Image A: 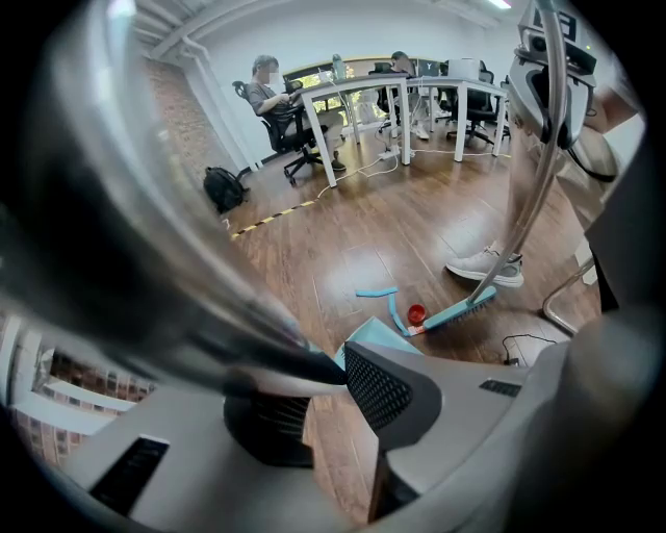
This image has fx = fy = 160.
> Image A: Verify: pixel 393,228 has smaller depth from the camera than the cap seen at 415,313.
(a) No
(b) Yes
(a)
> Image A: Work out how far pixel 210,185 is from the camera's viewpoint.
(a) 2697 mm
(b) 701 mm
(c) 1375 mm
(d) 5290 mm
(c)
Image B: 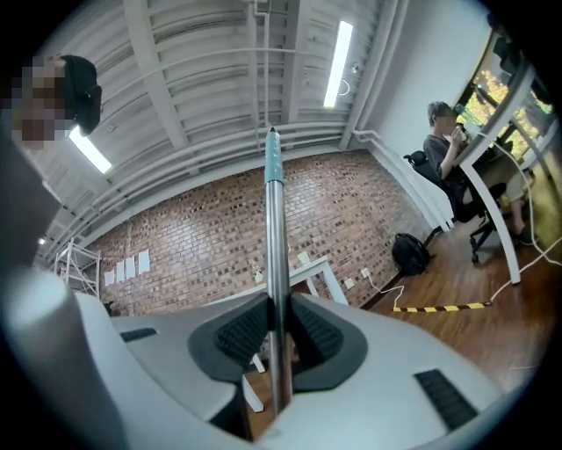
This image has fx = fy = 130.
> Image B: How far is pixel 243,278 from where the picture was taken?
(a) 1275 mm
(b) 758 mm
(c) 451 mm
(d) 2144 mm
(a)
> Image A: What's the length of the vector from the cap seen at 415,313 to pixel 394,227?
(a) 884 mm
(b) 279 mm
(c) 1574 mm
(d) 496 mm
(d)
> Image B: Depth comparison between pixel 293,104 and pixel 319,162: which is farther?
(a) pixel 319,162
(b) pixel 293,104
(a)
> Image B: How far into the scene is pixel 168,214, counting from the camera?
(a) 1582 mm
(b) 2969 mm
(a)
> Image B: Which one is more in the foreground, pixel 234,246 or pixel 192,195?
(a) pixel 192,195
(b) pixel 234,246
(b)
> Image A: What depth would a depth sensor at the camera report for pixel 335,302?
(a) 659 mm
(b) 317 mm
(a)
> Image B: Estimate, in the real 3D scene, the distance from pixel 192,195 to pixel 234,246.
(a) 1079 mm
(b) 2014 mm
(a)
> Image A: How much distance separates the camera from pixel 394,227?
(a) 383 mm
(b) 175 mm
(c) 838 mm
(c)
